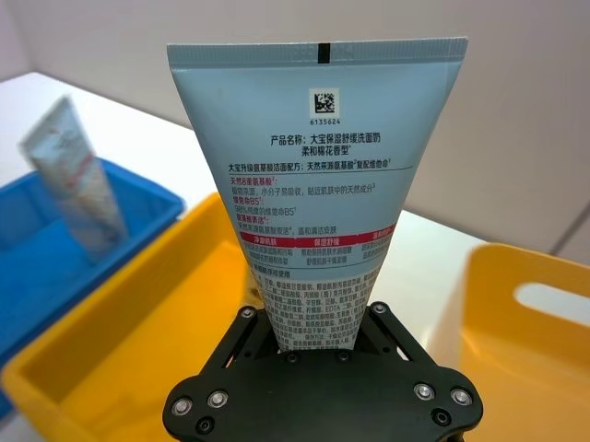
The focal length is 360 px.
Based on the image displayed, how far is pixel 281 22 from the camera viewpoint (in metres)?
0.429

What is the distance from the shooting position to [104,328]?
0.307m

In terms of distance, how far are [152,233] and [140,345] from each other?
0.342ft

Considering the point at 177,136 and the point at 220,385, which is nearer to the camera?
the point at 220,385

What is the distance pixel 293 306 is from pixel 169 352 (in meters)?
0.261

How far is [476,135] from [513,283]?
0.578ft

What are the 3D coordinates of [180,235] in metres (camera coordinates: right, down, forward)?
(-0.114, 0.014, 0.355)

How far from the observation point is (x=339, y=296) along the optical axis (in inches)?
4.43

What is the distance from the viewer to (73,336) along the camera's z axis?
281mm

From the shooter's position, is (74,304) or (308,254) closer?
(308,254)

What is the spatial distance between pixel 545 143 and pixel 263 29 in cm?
34.6

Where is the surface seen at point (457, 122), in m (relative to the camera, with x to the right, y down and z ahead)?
(0.180, -0.111, 0.404)

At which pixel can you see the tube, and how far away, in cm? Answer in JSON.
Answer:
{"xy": [317, 166], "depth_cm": 8.5}

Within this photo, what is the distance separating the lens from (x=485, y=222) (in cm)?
46.1

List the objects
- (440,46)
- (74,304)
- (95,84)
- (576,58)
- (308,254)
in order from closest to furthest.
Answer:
(440,46)
(308,254)
(74,304)
(576,58)
(95,84)

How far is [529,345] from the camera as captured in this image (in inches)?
13.65

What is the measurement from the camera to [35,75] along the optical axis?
70.4 cm

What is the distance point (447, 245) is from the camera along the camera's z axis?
454 millimetres
